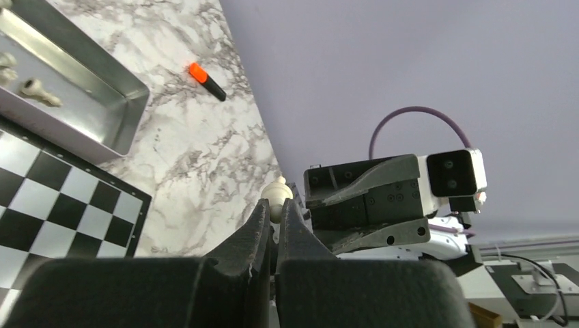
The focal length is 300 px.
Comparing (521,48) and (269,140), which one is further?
(269,140)

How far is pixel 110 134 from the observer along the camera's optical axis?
38.7 centimetres

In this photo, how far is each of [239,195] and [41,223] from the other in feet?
1.254

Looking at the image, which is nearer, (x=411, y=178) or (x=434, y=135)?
(x=411, y=178)

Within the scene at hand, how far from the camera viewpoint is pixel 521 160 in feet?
2.324

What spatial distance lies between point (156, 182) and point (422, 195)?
0.369m

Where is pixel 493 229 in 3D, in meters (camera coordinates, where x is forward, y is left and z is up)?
(0.796, -0.547, -0.168)

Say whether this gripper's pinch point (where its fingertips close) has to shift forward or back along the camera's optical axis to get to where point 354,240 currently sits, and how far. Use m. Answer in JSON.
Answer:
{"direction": "forward", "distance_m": 0.067}

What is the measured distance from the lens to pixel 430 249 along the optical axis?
45.8 cm

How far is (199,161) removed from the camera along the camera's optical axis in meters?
0.543

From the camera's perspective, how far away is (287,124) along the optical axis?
0.840 meters

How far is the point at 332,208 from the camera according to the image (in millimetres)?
271

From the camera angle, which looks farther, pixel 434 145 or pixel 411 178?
pixel 434 145

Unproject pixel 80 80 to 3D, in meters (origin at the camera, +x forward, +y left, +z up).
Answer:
(0.364, 0.264, 0.108)

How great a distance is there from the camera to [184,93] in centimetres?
54.3

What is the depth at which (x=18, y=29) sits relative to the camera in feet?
1.028

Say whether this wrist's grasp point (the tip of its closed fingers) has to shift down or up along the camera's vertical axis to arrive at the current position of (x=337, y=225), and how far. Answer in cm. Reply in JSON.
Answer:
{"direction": "down", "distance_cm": 3.3}

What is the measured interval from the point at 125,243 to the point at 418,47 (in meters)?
0.694

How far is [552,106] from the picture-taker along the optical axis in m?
0.647

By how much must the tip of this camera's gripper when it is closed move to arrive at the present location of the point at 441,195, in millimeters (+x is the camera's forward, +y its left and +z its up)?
(123, -145, -7)

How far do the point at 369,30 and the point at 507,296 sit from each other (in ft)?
2.368

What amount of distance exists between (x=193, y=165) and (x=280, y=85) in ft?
1.240

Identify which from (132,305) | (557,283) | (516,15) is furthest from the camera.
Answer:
(557,283)

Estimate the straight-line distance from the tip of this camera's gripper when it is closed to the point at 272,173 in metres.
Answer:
0.667

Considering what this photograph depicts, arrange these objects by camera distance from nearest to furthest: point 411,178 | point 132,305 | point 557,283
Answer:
point 132,305 < point 411,178 < point 557,283

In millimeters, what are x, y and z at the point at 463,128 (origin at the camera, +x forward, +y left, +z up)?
(718, -418, 94)

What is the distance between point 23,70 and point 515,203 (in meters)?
0.986
